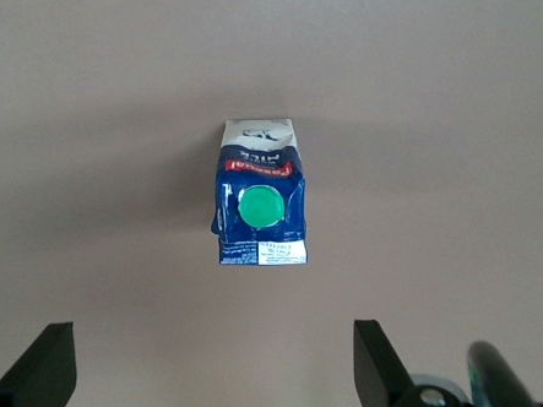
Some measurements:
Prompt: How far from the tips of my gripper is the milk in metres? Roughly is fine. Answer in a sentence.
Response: That's about 0.19 metres.

